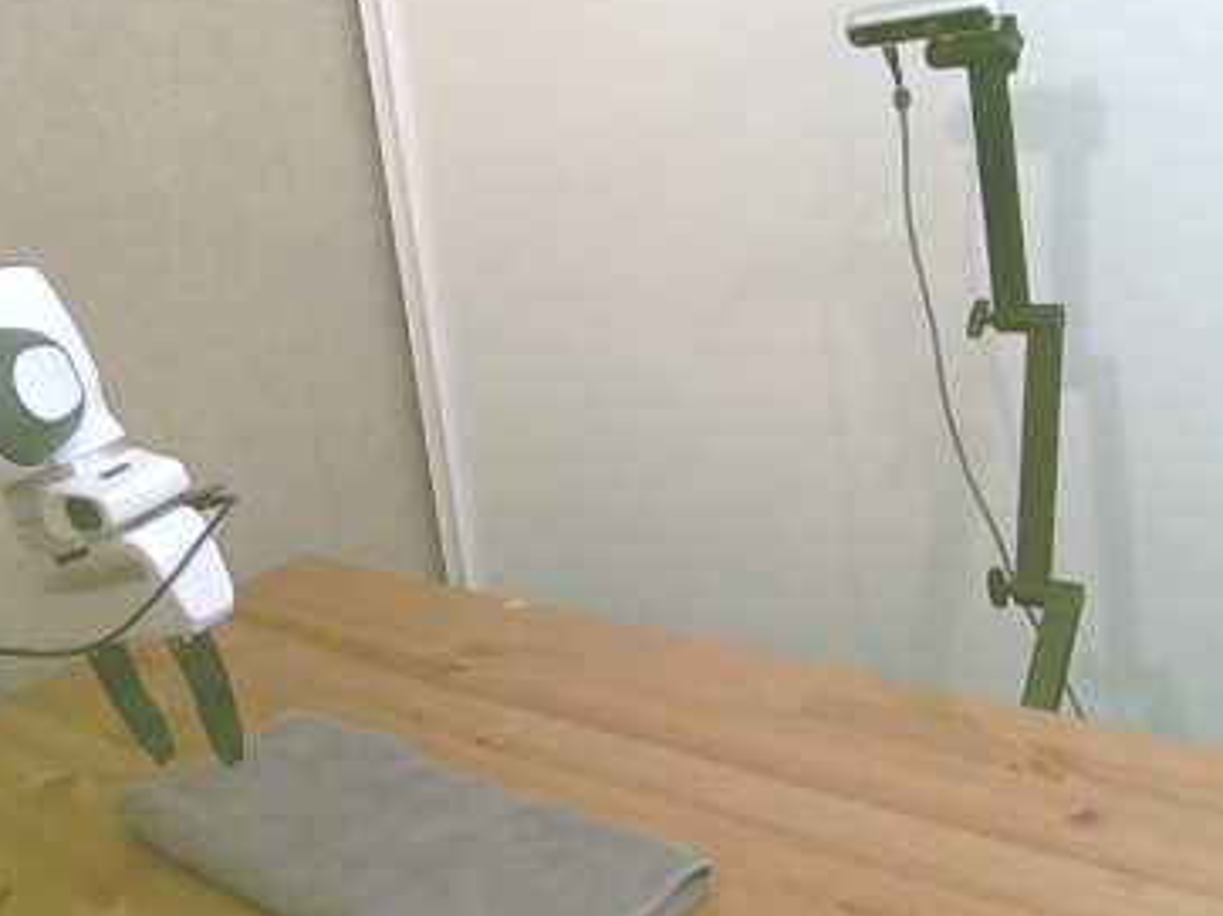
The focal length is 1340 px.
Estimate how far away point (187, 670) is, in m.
0.86
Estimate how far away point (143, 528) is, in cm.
81.4
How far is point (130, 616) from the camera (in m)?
0.86
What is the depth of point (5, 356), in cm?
75.4
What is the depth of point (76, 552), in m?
0.86
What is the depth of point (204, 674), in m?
0.86
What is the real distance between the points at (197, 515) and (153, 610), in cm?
6.7
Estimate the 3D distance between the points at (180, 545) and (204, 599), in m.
0.04
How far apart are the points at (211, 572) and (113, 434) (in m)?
0.12
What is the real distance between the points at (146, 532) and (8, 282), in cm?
17.7
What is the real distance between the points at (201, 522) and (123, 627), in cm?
10.1
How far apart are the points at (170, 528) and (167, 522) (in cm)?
0.5
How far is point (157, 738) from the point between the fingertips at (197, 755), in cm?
4.2
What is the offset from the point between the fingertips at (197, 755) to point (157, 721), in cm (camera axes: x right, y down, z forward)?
-3.4, -1.7, 2.6
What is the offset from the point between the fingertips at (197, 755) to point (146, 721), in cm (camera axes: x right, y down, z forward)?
-4.0, -1.8, 2.1
